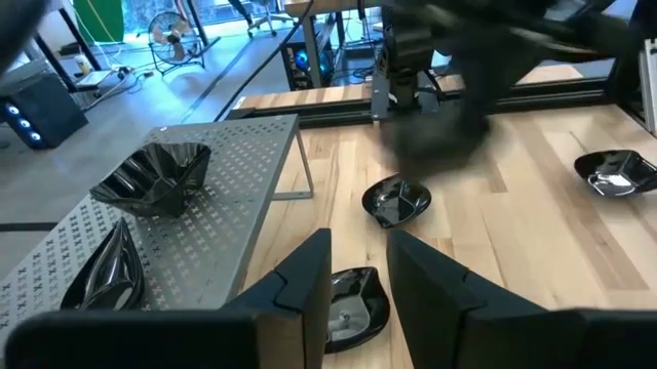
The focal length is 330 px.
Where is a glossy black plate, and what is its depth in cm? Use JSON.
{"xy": [175, 168], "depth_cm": 36.1}
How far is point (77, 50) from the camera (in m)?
3.584
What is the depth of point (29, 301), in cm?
26.2
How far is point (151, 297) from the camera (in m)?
0.246
